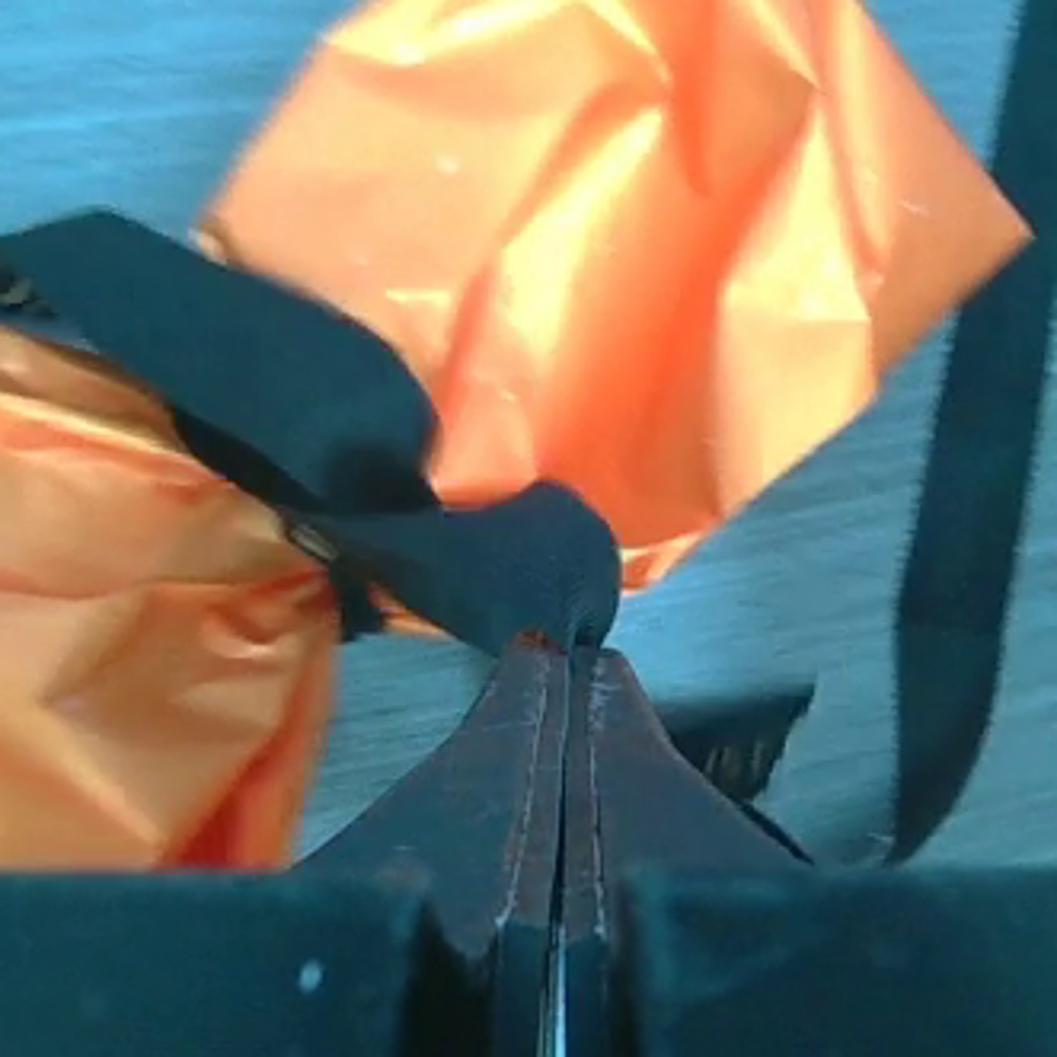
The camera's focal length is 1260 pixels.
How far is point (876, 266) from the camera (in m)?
0.228
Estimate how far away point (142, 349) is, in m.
0.204
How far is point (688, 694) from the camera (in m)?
0.276
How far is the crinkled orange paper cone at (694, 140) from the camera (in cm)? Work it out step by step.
True size ≈ 10.7 cm
Edges: (415, 368), (861, 5)
Apparent size = √((861 - 415)² + (368 - 5)²) = 575 px
Depth = focal length × true size / apparent size = 1260 × 10.7 / 575 = 23.4 cm
